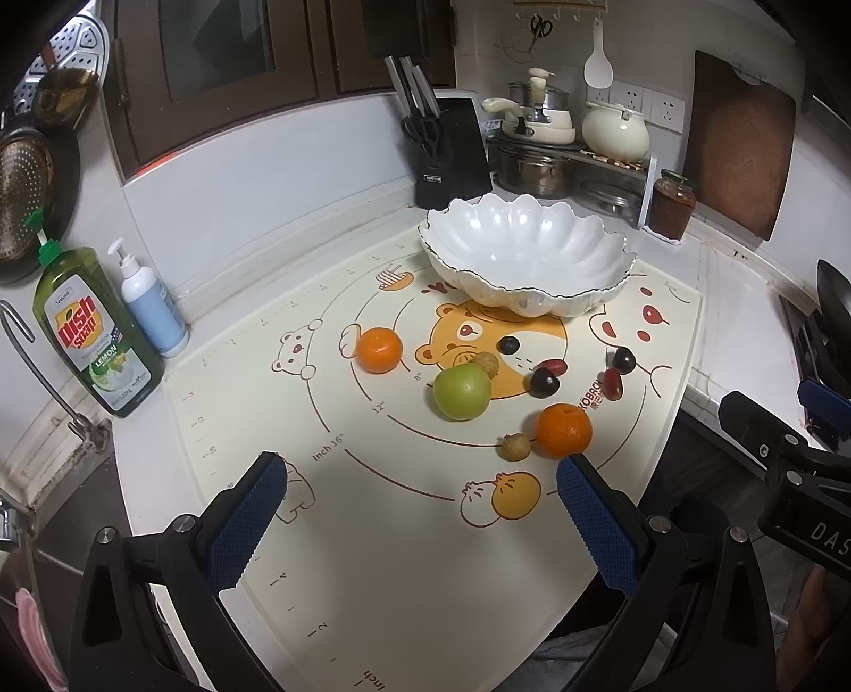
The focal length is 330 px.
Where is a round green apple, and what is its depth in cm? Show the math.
Pixel: (462, 387)
Opposite edges: (434, 399), (490, 385)
Size in the image = sqrt((490 - 434)^2 + (399 - 385)^2) = 58 px
Real size: about 4.7 cm
Depth = focal length * real size / size in the image = 330 * 4.7 / 58 = 26.7 cm
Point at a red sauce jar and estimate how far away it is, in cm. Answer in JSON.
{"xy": [672, 205], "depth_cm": 46.7}
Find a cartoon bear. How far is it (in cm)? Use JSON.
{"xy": [468, 328], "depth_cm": 36.4}
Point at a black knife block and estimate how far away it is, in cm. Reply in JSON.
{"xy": [459, 171], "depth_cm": 54.9}
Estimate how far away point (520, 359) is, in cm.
32.6
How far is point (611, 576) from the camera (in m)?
0.061
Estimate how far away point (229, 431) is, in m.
0.287
